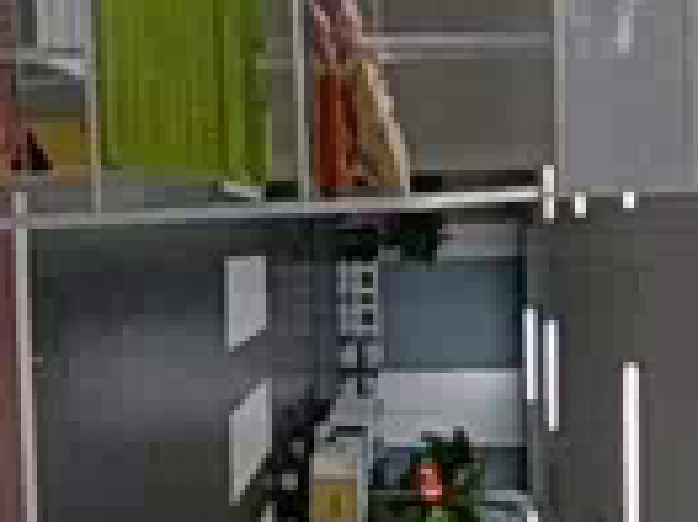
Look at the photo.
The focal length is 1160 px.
Between point (311, 503) and point (183, 162), the object deeper in the scene is point (311, 503).
Point (487, 391) is at a depth of 9.0m.
Point (61, 7) sits 1.9m from the camera.
